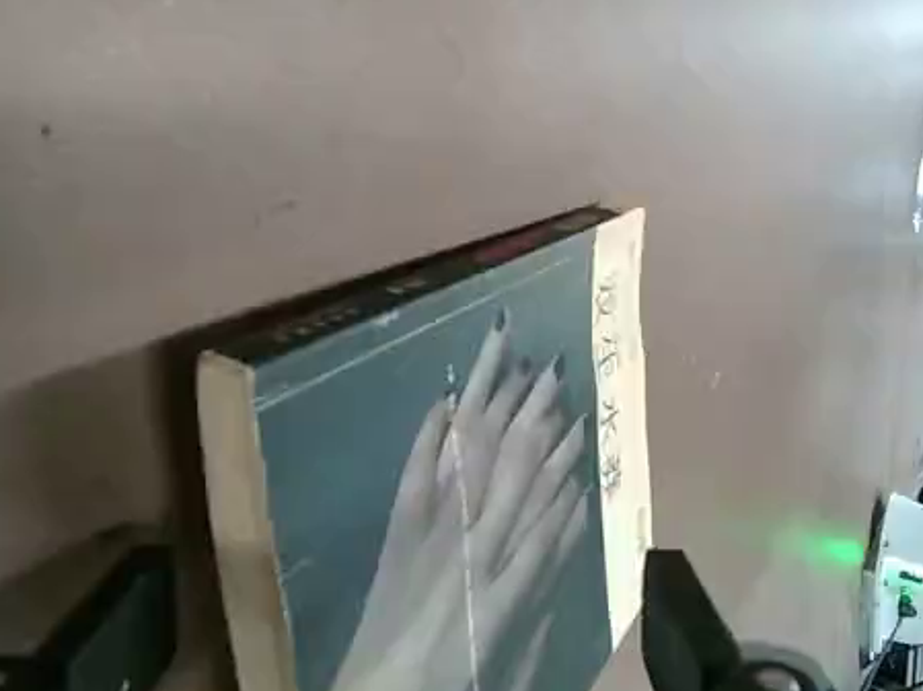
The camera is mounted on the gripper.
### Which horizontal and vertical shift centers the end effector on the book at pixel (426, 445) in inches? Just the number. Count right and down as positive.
(0.0, -0.5)

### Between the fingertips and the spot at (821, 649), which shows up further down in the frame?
the spot at (821, 649)

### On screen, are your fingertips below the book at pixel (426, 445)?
yes

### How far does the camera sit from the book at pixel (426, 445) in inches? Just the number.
7.3

